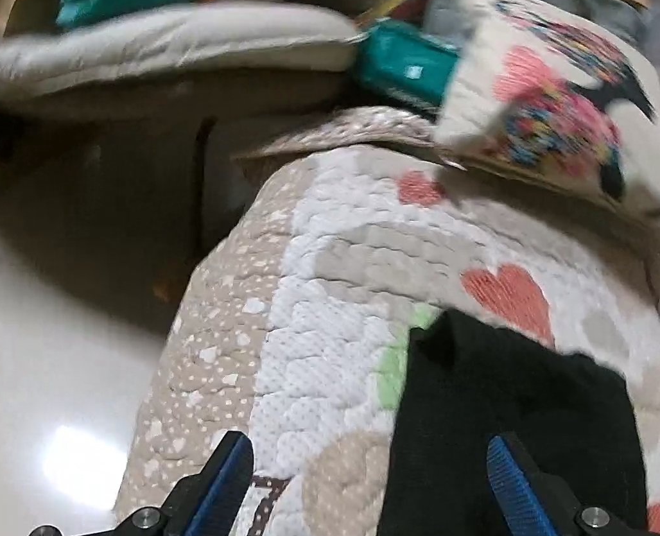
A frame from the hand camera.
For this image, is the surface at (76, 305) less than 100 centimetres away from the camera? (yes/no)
Yes.

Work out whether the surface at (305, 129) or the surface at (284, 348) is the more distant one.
It's the surface at (305, 129).

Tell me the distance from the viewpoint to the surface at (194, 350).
Approximately 24 centimetres.

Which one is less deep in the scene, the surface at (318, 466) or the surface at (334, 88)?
The surface at (318, 466) sits closer.

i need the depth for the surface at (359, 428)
The camera is 20 centimetres from the surface at (359, 428).

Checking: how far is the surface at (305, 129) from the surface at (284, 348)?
Looks like 25 centimetres.

